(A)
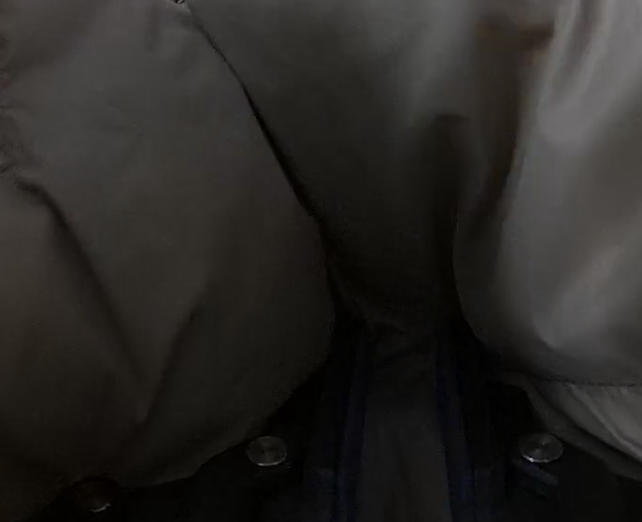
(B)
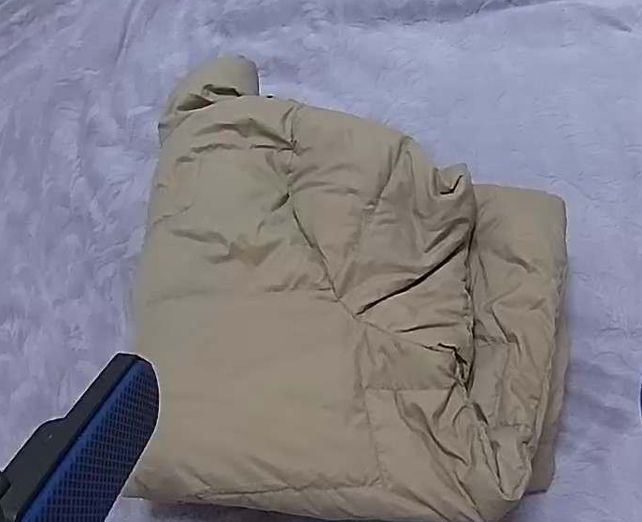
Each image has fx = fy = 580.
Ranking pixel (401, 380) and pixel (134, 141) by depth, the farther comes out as pixel (134, 141).
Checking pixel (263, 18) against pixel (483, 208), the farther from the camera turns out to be pixel (263, 18).
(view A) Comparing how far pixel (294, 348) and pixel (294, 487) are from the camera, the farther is pixel (294, 348).
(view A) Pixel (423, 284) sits eleven centimetres from the camera.
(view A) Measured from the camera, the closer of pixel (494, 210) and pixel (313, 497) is pixel (313, 497).
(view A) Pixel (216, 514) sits seven centimetres from the camera.
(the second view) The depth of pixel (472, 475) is twenty-nine centimetres.
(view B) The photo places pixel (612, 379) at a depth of forty centimetres.
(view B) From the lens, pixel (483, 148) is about fifty-two centimetres away.
